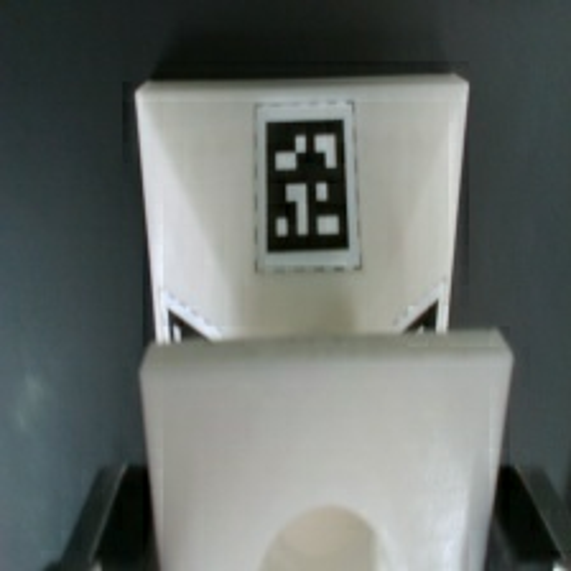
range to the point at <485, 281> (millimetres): 130
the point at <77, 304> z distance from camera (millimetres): 127
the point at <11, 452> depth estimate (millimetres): 138
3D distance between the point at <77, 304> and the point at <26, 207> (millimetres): 21
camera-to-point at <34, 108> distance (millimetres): 114
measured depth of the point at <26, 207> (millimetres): 120
